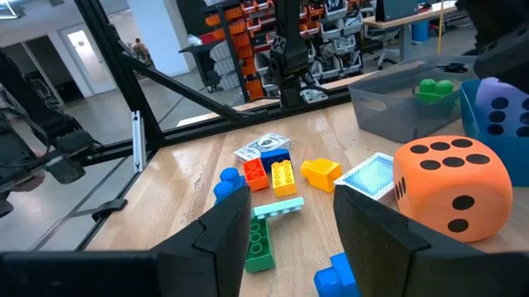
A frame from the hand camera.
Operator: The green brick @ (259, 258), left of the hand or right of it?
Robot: Should be left.
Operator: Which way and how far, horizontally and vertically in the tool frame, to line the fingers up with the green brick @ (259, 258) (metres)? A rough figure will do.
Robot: The alignment correction needed for the green brick @ (259, 258) in gripper coordinates is 0.02 m left and 0.15 m down.
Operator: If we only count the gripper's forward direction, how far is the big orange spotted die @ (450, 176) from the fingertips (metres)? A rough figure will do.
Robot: The big orange spotted die @ (450, 176) is 0.11 m ahead.
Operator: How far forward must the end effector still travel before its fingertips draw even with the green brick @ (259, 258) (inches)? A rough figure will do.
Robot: That'd be 5 in.
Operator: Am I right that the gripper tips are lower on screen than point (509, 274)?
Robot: No.
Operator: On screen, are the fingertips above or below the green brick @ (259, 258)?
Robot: In the photo, the fingertips are above the green brick @ (259, 258).
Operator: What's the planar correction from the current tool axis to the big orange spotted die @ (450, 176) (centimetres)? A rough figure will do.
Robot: Aligning the claw with the big orange spotted die @ (450, 176) in the gripper's own frame takes 15 cm right and 5 cm down.
